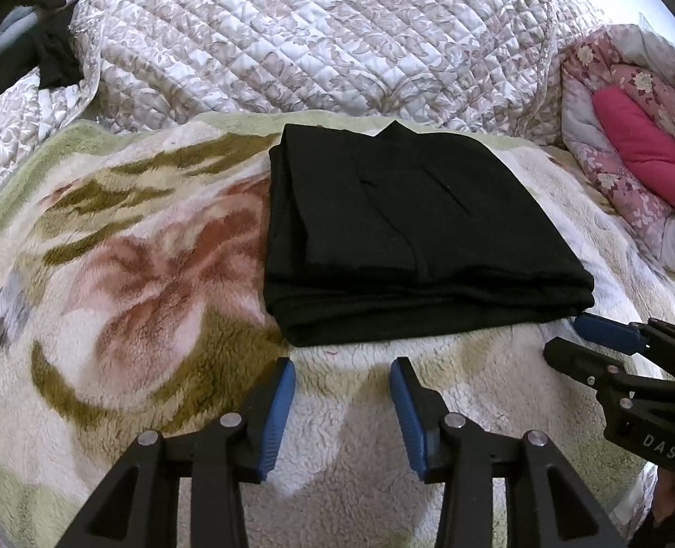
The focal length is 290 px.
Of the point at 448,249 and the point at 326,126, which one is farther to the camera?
the point at 326,126

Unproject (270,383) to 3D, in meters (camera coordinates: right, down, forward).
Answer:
(-0.024, 0.039, 0.095)

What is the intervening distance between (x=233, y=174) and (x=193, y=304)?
5.91 inches

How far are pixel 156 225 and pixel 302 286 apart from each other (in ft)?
0.492

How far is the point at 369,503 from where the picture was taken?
82 millimetres

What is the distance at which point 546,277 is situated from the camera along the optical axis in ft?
0.438

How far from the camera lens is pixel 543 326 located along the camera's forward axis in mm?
142

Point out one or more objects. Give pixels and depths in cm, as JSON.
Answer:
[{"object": "black pants", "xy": [406, 231], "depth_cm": 14.7}, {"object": "fluffy floral blanket", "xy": [125, 268], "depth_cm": 16.3}, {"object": "quilted beige bedspread", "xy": [321, 44], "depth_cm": 31.2}]

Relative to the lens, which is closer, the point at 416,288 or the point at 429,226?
the point at 416,288

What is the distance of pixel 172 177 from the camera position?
0.225 metres

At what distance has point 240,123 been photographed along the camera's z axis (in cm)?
30.7

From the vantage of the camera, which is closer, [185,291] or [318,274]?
[318,274]

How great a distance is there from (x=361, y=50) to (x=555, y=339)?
42.0 cm

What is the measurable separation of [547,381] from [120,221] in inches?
12.13

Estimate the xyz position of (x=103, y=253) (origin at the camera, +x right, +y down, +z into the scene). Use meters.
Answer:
(-0.170, -0.017, 0.156)

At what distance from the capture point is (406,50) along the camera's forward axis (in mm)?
319

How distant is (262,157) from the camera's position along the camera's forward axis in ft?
0.861

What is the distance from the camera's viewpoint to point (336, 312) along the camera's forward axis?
12.4cm
